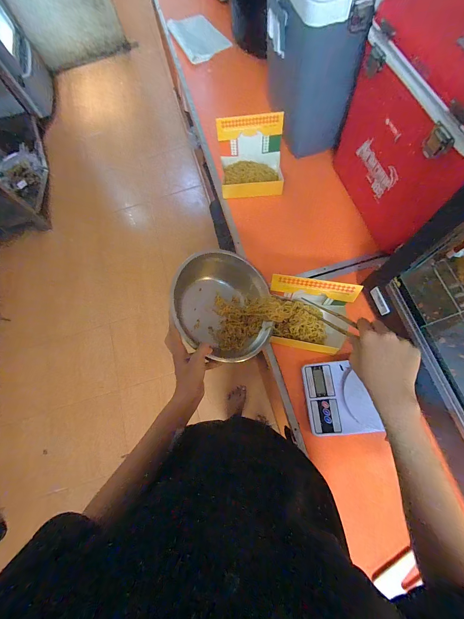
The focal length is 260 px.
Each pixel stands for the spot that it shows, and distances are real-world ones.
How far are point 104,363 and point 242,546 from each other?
1286mm

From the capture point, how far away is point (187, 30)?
105.1cm

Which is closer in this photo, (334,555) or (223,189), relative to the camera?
(334,555)

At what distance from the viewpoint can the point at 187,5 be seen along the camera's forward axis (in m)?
1.322

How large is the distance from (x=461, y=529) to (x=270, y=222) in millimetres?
722

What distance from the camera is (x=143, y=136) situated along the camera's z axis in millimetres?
1897

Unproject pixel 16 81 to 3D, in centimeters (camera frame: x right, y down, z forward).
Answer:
(-153.2, -161.7, 184.8)

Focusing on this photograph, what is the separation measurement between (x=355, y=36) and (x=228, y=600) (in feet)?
3.375

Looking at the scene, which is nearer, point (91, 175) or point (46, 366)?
point (46, 366)

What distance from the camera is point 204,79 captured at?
1.001 meters

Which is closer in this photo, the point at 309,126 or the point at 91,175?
the point at 309,126

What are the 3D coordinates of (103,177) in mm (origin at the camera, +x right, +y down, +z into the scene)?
(-910, -936, 1842)

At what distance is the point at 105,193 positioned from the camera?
183.6 cm

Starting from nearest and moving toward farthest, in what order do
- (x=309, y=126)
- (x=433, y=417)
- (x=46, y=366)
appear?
1. (x=433, y=417)
2. (x=309, y=126)
3. (x=46, y=366)

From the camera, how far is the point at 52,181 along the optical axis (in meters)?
1.783

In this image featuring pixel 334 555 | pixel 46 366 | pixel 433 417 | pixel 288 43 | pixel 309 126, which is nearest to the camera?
pixel 334 555

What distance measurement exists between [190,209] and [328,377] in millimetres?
1597

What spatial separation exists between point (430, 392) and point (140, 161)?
2133 millimetres

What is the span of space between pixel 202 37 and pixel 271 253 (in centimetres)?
95.9

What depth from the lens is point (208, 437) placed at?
0.524m

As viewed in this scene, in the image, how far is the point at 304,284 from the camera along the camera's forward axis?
0.527 m

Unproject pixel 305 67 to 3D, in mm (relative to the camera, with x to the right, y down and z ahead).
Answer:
(166, -546, 587)

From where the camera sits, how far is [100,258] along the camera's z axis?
1791mm
